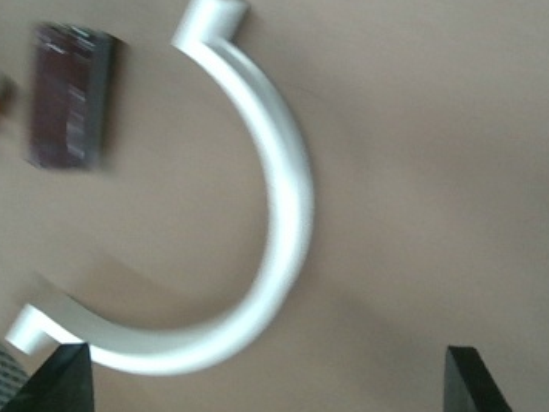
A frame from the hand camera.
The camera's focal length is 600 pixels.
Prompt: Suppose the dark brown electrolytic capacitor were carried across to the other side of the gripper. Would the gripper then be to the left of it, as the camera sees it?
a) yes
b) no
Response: a

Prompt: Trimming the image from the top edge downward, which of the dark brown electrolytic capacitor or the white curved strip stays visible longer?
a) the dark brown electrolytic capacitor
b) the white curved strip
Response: b

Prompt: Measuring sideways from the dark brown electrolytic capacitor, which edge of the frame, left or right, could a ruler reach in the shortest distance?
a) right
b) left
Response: b

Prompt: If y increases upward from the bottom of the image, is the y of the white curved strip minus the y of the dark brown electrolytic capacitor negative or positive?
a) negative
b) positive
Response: a

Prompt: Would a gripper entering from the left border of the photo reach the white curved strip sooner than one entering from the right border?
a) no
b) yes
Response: b

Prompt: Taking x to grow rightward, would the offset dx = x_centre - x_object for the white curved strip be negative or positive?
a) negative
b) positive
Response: b

